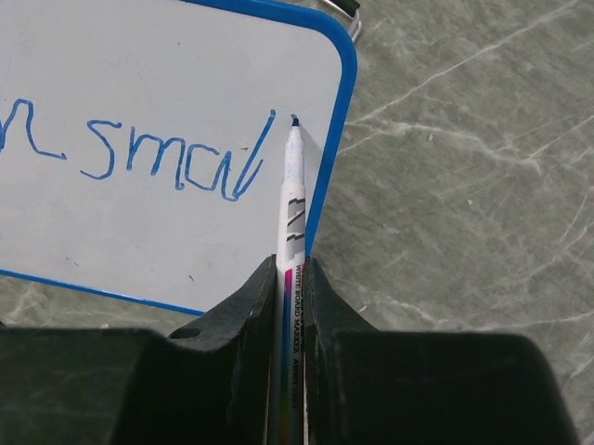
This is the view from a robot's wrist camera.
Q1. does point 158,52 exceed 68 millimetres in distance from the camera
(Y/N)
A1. Y

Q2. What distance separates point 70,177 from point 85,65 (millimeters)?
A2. My estimate is 65 millimetres.

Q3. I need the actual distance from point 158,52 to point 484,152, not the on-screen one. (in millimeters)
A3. Around 329 millimetres, point to point.

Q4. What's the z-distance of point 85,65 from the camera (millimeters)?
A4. Somewhere near 152 millimetres.

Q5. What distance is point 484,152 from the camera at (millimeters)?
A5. 369 millimetres, roughly.

